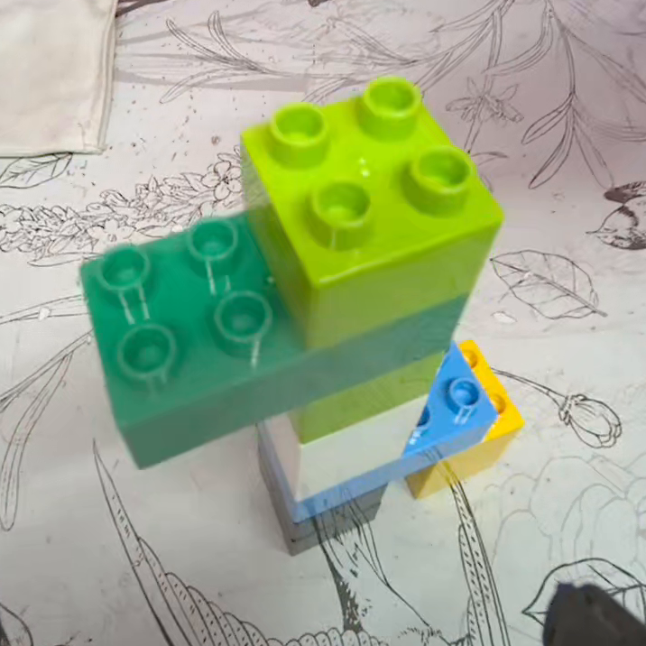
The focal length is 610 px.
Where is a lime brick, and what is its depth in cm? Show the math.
Position in the image: (373, 208)
Edges: (335, 103), (412, 314)
Size in pixels = √((412 − 335)² + (314 − 103)²) = 225 px
Physical size ≈ 3.5 cm
Depth = focal length × physical size / size in pixels = 610 × 3.5 / 225 = 9.5 cm
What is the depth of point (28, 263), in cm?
27.4
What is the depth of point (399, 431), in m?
0.150
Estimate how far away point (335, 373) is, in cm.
11.0
